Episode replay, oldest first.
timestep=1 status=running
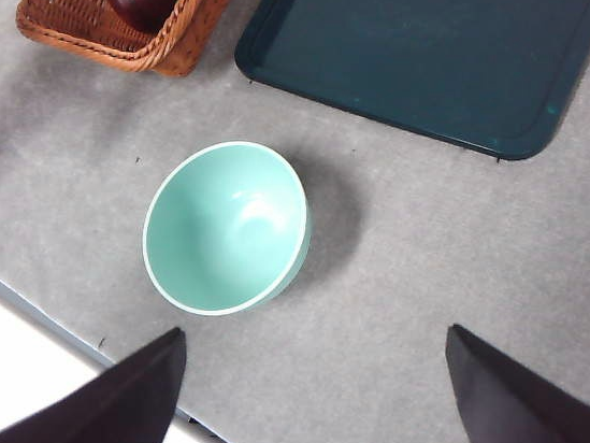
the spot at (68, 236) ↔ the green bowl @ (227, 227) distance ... 162 mm.
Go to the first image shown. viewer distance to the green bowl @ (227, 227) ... 377 mm.
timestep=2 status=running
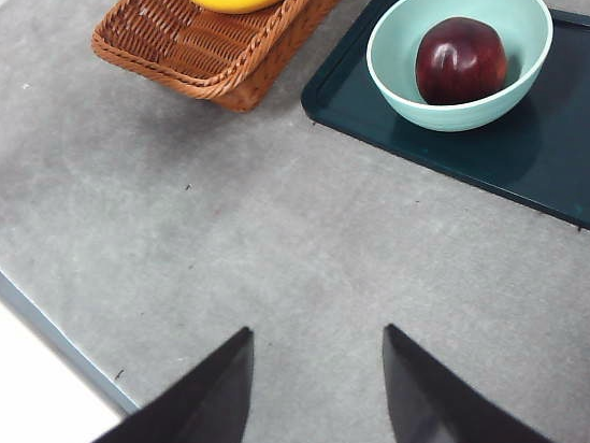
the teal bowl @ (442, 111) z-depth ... 301 mm.
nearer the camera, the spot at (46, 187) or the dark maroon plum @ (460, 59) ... The dark maroon plum @ (460, 59).
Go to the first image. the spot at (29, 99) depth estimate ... 516 mm.
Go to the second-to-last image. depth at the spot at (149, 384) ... 101 mm.
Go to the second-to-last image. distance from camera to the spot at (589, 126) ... 314 mm.
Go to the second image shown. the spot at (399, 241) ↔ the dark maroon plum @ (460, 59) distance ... 127 mm.
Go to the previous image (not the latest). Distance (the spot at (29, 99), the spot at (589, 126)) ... 513 mm.
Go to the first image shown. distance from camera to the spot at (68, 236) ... 441 mm.
